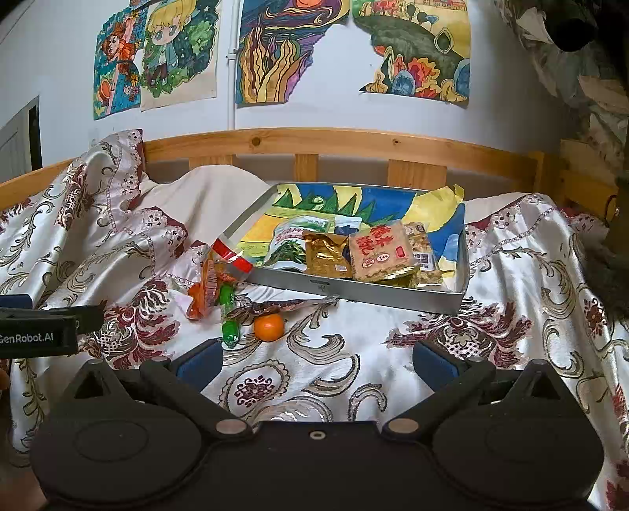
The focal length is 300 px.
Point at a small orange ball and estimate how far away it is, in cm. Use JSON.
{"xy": [267, 327], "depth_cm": 30.1}
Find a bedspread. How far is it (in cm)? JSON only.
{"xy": [88, 240], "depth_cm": 41.5}
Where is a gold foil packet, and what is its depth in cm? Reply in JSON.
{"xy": [324, 249], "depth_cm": 39.2}
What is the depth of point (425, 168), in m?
0.520
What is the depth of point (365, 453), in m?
0.048
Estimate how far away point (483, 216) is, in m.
0.418
